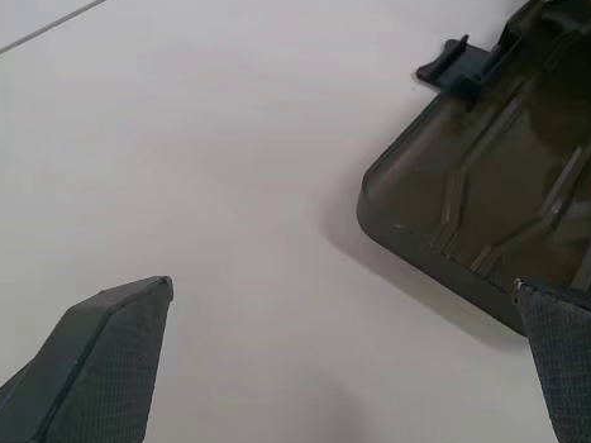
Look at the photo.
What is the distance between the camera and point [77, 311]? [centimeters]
7.4
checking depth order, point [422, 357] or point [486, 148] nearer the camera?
point [422, 357]
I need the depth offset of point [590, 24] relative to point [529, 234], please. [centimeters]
6.7
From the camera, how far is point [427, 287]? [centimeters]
15.4
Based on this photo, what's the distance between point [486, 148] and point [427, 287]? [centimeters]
6.3
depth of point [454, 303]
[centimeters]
15.1
